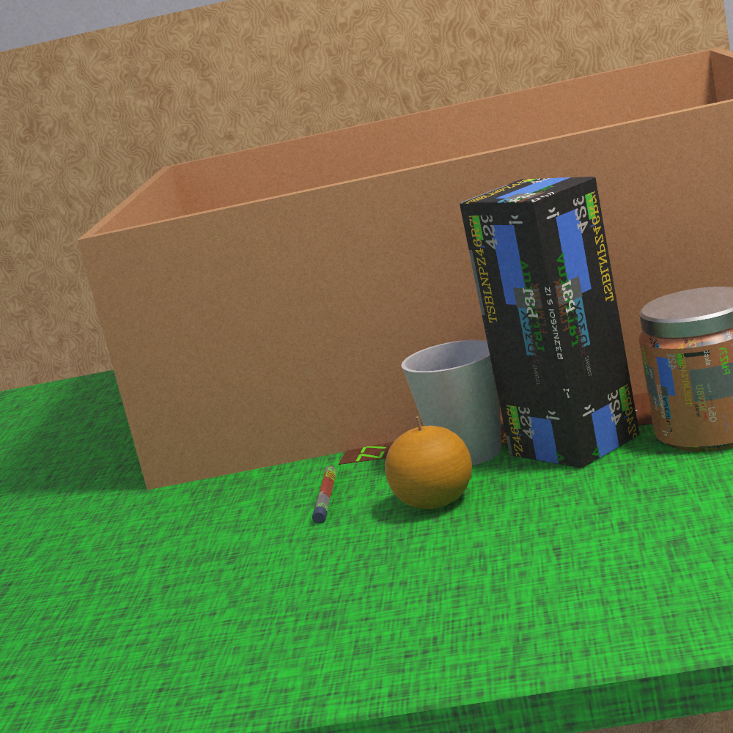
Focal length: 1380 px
1. How far apart, point to point, are the cup at (458, 393) and the box at (551, 319)?
10.1 centimeters
2. Compute the depth of the spot at (566, 407) in camera coordinates.
99.5 centimeters
3. The spot at (454, 265) to the pencil at (324, 495), how far?
21.5 centimeters
